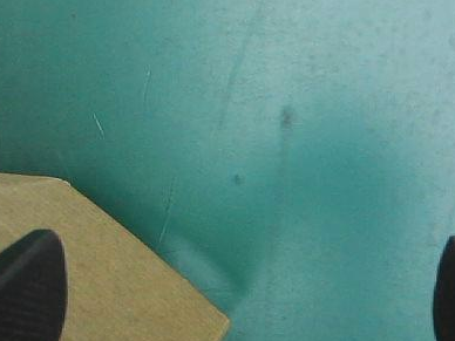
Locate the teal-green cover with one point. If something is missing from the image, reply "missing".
(365,43)
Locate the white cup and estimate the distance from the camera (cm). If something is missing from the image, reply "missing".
missing
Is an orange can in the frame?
Nope.
